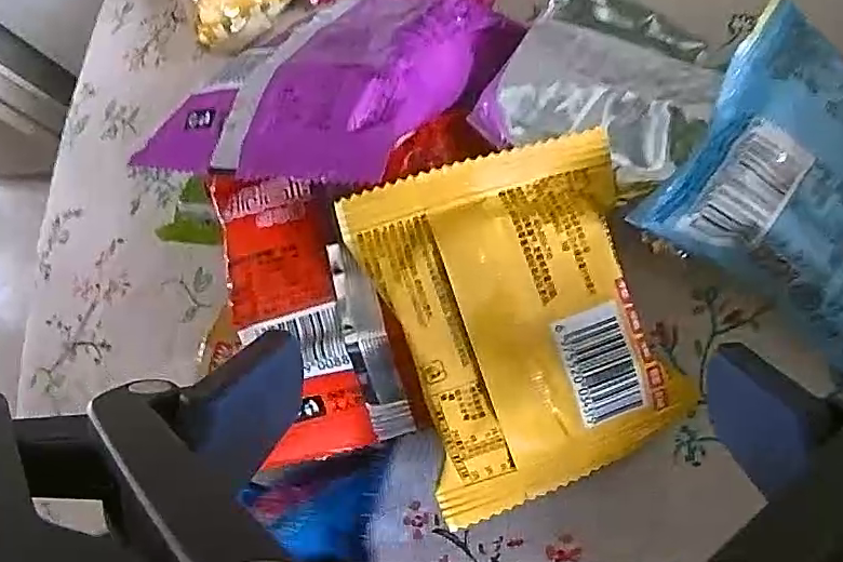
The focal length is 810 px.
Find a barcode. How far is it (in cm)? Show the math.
Pixel: (593, 348)
Opposite edges: (568, 374), (633, 352)
Span in pixels = sqrt((633 - 568)^2 + (374 - 352)^2) = 69 px
Real span ≈ 1.6 cm
Depth = focal length * real span / span in pixels = 810 * 1.6 / 69 = 18.8 cm
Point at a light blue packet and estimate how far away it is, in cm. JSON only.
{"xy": [798, 191], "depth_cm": 17.0}
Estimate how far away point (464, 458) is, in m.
0.174
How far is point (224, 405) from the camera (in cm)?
10.2
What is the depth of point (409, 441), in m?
0.223
